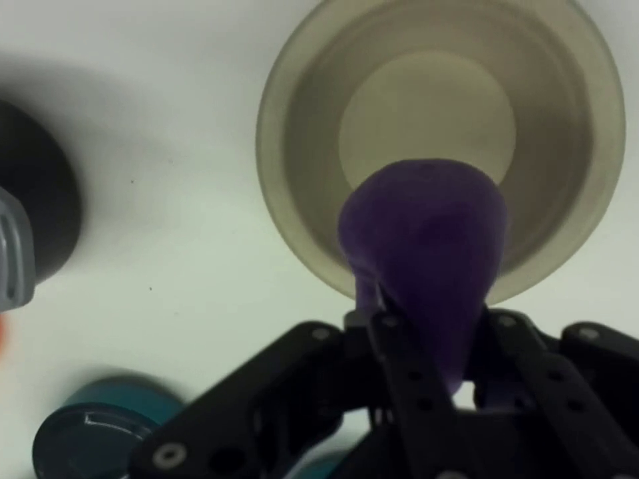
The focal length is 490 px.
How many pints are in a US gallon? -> There are 8 pints in a US gallon.
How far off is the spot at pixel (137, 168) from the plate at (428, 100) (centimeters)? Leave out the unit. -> 15.9
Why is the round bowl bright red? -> It's not red; it's beige.
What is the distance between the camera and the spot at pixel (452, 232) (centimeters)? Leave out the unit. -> 13.8
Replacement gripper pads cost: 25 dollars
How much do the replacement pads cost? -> The replacement gripper pads cost 25 dollars.
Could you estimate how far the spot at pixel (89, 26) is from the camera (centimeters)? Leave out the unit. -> 24.5
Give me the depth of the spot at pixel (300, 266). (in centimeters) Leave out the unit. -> 27.9
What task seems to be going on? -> Moving an object over a bowl
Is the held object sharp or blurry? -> Blurry
